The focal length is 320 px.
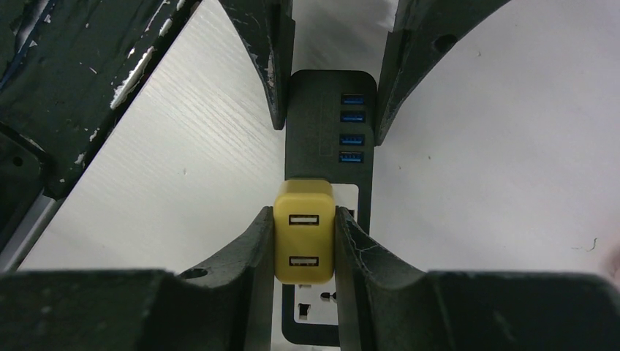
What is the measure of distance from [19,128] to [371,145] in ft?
0.730

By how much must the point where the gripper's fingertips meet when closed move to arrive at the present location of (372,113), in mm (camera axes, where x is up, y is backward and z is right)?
(51, -20, 36)

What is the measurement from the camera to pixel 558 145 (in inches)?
8.18

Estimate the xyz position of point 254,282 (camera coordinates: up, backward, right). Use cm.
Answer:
(-2.5, -7.5, -1.3)

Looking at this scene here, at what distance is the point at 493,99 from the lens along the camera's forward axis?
0.661 feet

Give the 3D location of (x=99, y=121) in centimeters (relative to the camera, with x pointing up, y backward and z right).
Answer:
(3.6, -20.1, -13.4)

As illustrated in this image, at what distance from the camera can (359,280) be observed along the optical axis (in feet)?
0.226

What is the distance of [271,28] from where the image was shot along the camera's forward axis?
12.2 centimetres

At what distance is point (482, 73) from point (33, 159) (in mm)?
292

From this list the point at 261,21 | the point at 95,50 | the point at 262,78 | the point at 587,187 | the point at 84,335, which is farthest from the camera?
the point at 587,187

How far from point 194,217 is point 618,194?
0.953 ft

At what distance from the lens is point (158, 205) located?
0.214 metres

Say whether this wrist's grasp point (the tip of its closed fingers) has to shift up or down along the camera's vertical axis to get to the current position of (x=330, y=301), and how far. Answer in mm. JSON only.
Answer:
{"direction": "down", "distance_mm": 53}

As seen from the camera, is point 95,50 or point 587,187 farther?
point 587,187

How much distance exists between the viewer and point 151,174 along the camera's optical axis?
0.210 metres

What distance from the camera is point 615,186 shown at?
0.214 metres

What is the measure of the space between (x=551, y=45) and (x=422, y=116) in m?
0.089

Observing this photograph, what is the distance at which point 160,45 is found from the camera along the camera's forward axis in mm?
194

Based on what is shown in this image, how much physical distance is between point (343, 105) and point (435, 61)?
56 mm

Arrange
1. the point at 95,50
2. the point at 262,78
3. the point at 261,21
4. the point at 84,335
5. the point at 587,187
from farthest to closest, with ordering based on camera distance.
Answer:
1. the point at 587,187
2. the point at 95,50
3. the point at 262,78
4. the point at 261,21
5. the point at 84,335

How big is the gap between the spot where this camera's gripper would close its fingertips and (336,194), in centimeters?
3.1

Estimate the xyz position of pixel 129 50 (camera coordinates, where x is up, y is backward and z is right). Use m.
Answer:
(0.078, -0.193, -0.111)

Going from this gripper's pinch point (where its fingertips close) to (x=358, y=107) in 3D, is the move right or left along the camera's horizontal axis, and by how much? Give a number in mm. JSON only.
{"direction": "right", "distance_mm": 28}

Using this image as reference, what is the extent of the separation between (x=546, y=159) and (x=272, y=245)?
0.672 feet

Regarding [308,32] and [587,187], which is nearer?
[308,32]

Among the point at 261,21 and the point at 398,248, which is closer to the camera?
the point at 261,21

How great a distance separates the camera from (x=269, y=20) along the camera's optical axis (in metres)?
0.118
